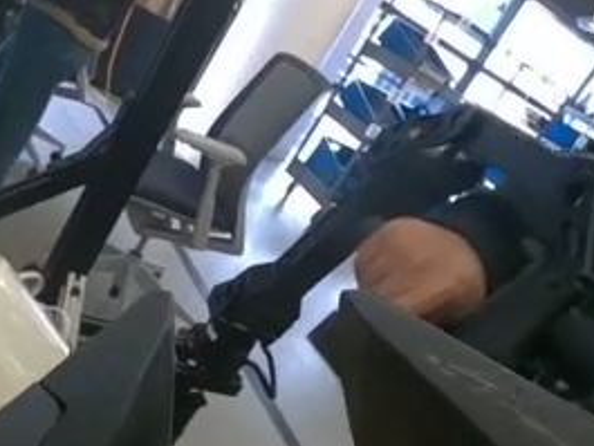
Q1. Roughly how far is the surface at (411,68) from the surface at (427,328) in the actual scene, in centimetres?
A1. 500.8

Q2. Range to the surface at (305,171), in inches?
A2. 197.7

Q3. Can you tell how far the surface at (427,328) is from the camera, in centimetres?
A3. 9.4

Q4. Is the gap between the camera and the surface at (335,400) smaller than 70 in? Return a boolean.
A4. False

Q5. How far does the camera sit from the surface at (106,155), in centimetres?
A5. 66.3

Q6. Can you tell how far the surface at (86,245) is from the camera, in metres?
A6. 0.696

